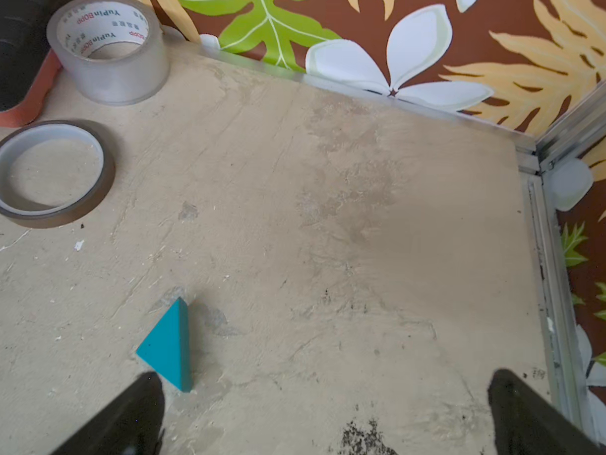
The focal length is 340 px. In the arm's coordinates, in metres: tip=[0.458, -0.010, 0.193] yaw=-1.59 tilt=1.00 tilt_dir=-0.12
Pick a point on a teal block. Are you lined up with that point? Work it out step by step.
Teal block: pixel (165, 347)
Going straight down, the gripper lands at: (281, 402)
Error right in the image ~ -0.082 m
Error up in the image ~ 0.029 m
Image right, in the arm's axes = (cos(yaw), sin(yaw)) = (cos(-1.59), sin(-1.59)) = (-0.019, -1.000)
Image up, in the arm's axes = (-sin(yaw), cos(yaw)) = (1.000, -0.019)
Move = error right * image right + error up * image up = -0.082 * (-0.019, -1.000) + 0.029 * (1.000, -0.019) = (0.031, 0.081) m
Target = tip + move = (0.458, -0.010) + (0.031, 0.081) = (0.489, 0.071) m
Length of the move = sqrt(0.031**2 + 0.081**2) = 0.087 m
Lined up (within 0.02 m)? 0.087 >= 0.02, so no
